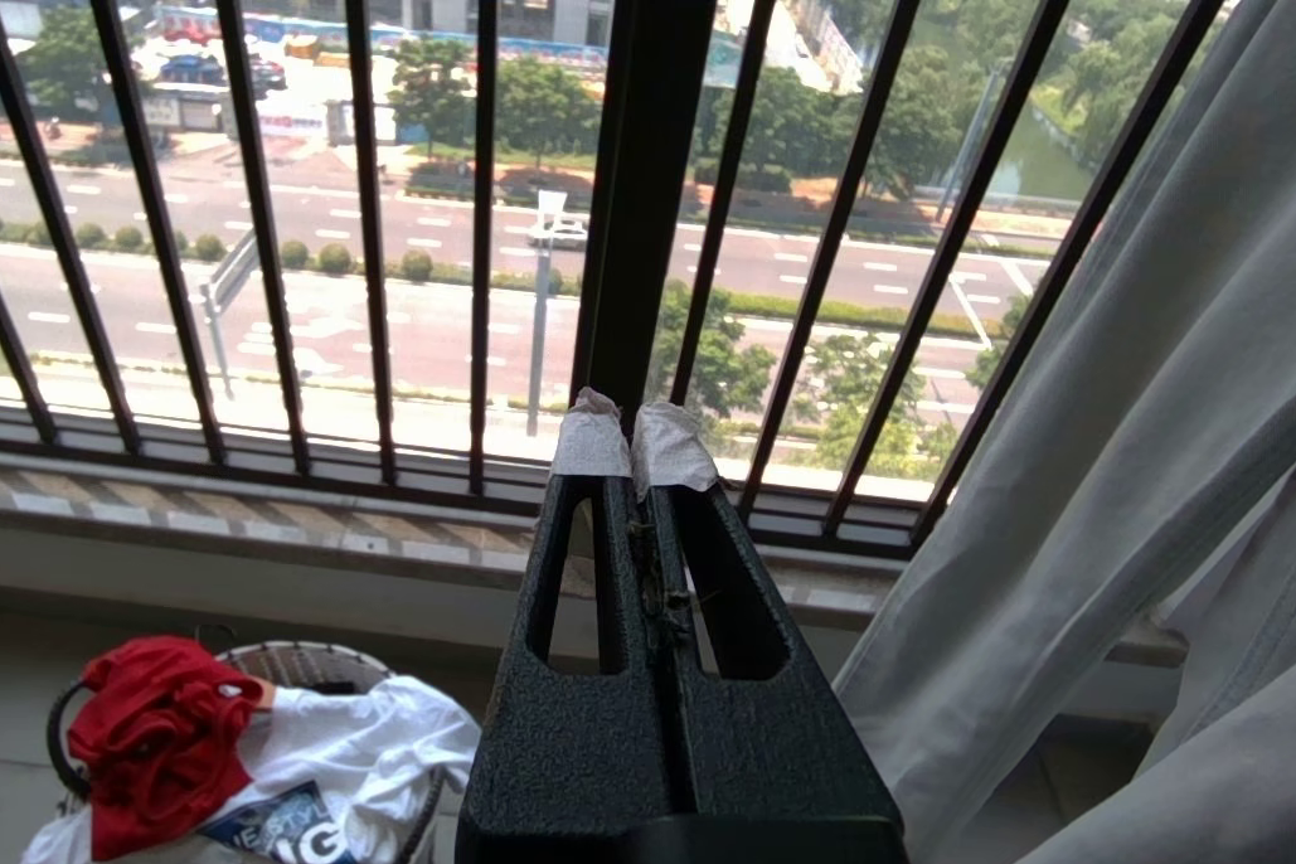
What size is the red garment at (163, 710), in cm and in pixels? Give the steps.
True size: about 20.7 cm
Endpoints: (148, 637), (189, 829)
Size in the image = sqrt((189 - 148)^2 + (829 - 637)^2) = 196 px
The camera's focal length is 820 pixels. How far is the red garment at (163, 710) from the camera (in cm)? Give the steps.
Depth = focal length * true size / size in the image = 820 * 20.7 / 196 = 86.6 cm
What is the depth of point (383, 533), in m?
1.17
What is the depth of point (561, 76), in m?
0.84
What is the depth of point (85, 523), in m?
1.17
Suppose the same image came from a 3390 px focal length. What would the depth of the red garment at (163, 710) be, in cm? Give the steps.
Depth = focal length * true size / size in the image = 3390 * 20.7 / 196 = 358.0 cm
